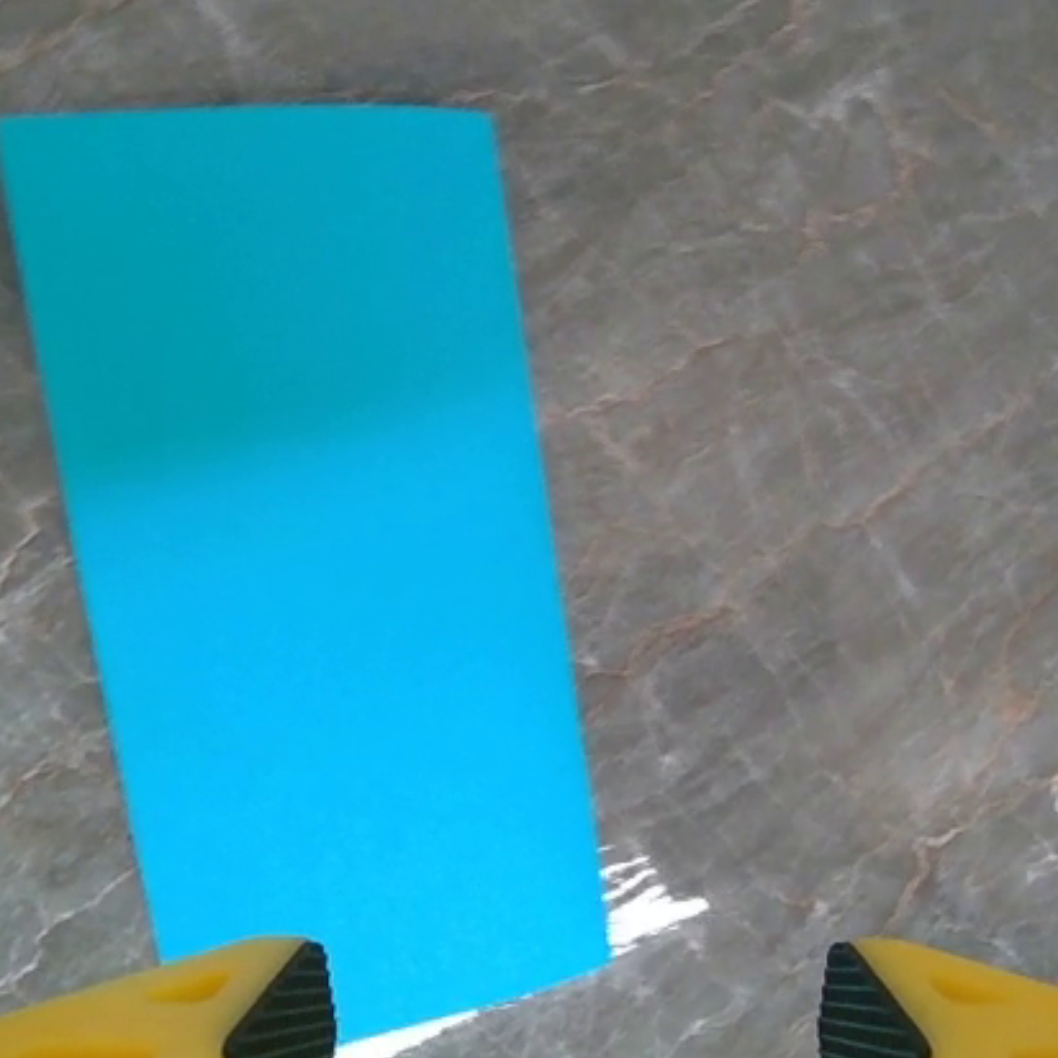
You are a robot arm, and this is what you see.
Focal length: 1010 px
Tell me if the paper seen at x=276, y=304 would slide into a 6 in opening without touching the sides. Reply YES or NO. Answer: YES
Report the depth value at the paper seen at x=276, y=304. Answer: The depth is 8.0 in.
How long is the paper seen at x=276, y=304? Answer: Roughly 7.6 in.
